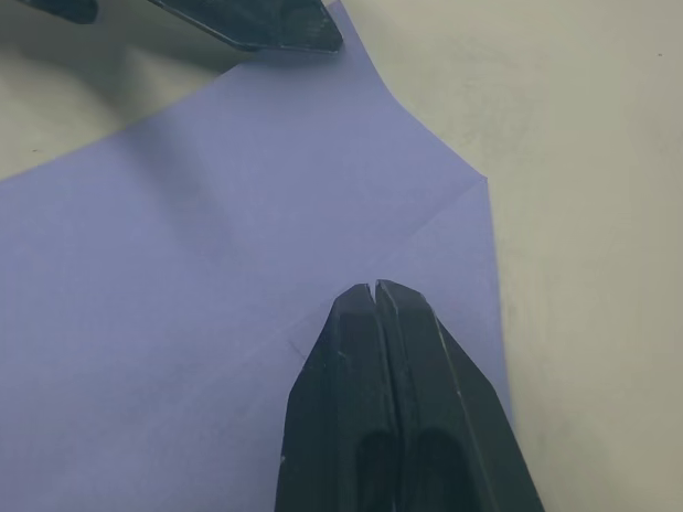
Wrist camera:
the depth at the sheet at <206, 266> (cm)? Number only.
9.9
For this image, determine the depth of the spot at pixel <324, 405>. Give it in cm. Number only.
6.2
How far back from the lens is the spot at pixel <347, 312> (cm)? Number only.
7.5
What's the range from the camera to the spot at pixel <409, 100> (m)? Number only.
0.138
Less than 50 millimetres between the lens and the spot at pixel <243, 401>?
no
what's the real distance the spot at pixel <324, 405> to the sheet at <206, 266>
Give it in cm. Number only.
5.1
